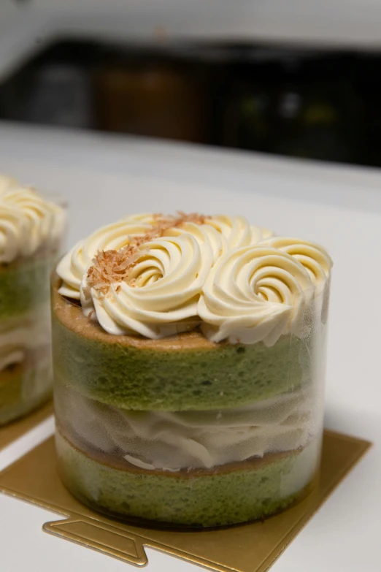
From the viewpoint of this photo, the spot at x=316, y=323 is 37.9 centimetres away.
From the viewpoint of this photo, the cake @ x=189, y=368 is 35.7 centimetres away.
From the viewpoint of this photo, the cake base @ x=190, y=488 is 37.3 centimetres away.
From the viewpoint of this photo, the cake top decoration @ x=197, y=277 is 37.2 centimetres away.
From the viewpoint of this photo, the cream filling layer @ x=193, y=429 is 36.4 centimetres away.
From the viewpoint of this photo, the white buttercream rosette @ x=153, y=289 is 36.3 centimetres away.
